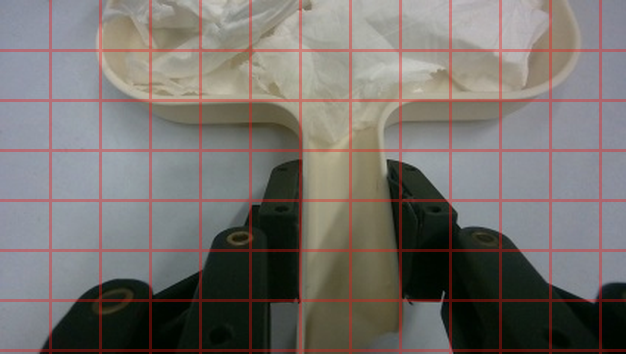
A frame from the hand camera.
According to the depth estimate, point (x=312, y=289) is 8.9 centimeters from the camera.
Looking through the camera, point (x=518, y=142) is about 12.9 centimeters away.
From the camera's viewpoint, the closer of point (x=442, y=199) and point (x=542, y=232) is point (x=442, y=199).
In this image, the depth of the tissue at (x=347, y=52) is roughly 10.9 centimeters.
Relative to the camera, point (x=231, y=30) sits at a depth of 10.9 centimeters.
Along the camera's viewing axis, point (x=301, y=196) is 8.6 centimeters out.
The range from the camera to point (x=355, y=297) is 8.7 centimeters.
